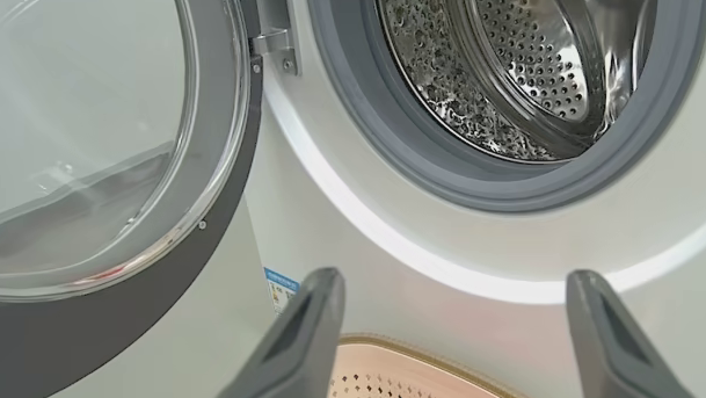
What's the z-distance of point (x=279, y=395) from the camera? It's roughly 7.7 centimeters from the lens.
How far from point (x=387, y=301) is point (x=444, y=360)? They're about 8.3 centimeters apart.
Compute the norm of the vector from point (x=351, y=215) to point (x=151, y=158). It's about 18.4 centimeters.
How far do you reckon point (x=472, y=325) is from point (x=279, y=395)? It comes to 44.6 centimeters.
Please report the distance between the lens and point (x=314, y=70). Around 54.5 centimeters.
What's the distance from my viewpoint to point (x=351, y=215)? I'd say 55.6 centimeters.
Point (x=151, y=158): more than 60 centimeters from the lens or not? nope
